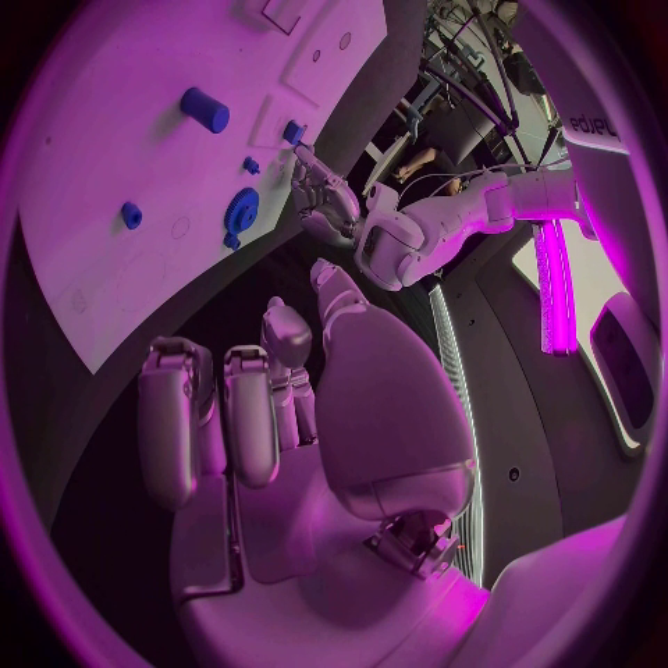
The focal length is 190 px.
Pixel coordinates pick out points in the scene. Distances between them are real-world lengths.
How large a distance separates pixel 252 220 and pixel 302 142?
125 millimetres

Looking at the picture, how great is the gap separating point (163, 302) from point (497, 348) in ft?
6.849

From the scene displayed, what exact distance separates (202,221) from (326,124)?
252mm

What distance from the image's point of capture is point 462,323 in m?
1.848

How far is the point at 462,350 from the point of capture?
166.8 cm

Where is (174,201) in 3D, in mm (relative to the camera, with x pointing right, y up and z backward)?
(-140, 97, -120)

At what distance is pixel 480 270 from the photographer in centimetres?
195.2

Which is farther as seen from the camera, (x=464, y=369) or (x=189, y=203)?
(x=464, y=369)

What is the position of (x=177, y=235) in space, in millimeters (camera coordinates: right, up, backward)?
(-160, 83, -150)

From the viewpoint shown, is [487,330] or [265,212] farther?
[487,330]

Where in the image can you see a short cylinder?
(206, 110)

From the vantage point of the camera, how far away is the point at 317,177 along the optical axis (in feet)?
0.776

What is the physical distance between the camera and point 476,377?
137.3 cm

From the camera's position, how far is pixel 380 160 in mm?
1333

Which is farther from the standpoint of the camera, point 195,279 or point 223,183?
point 195,279

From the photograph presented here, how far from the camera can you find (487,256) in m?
1.943

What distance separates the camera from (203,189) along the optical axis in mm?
147

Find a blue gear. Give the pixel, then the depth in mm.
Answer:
[244, 212], 218 mm

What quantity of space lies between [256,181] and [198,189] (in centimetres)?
10.3
